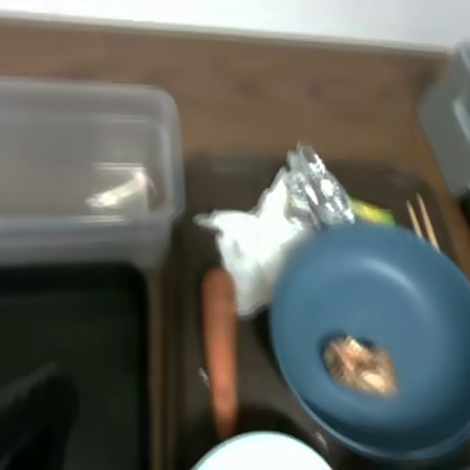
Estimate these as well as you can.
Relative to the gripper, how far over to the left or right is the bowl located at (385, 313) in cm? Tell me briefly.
Roughly 10.0 cm to the right.
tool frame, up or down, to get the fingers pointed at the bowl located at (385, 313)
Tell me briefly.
Move down.
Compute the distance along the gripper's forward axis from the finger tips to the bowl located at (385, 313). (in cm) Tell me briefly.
The bowl located at (385, 313): 26.6 cm.
